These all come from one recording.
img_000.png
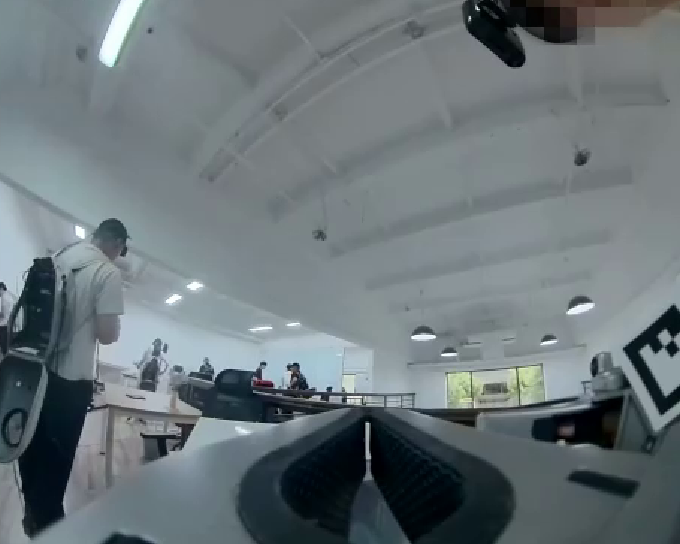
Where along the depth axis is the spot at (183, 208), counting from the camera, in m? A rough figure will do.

approximately 2.5 m

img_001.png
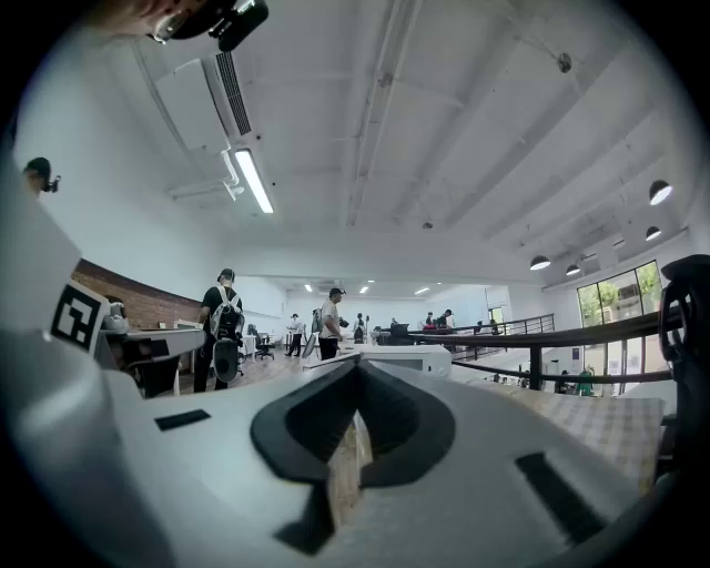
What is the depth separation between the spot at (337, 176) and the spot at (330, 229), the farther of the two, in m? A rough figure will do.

approximately 1.2 m

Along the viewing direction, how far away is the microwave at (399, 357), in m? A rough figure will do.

approximately 0.7 m

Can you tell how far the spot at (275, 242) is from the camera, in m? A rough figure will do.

approximately 3.5 m

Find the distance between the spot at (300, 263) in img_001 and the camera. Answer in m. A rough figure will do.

approximately 3.5 m

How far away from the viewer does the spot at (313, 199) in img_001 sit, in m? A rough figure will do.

approximately 3.0 m

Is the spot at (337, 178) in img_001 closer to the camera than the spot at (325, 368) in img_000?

yes

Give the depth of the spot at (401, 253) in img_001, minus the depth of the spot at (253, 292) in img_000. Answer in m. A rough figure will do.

0.7 m

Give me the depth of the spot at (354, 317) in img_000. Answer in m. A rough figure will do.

approximately 4.9 m

